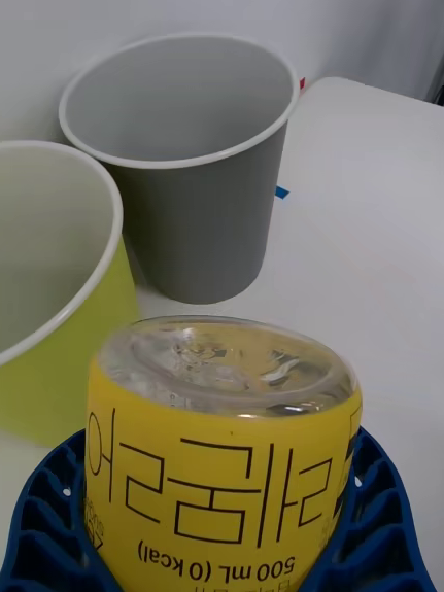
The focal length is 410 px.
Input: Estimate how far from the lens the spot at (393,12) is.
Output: Estimated at 786 mm.
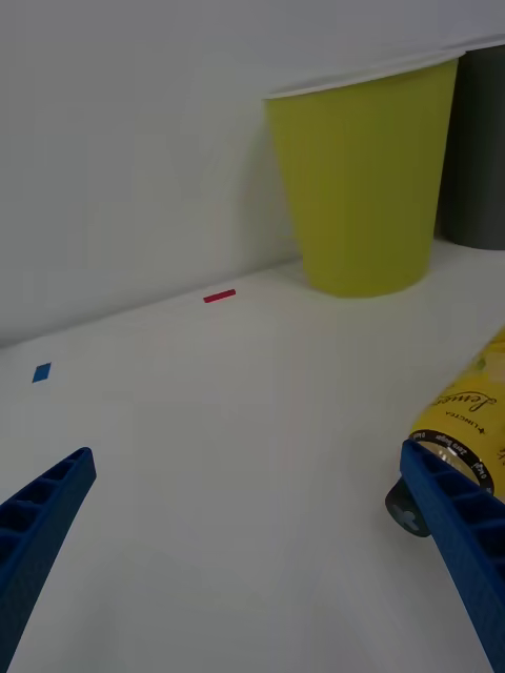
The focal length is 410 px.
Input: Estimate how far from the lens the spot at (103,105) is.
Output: Estimated at 476 mm.
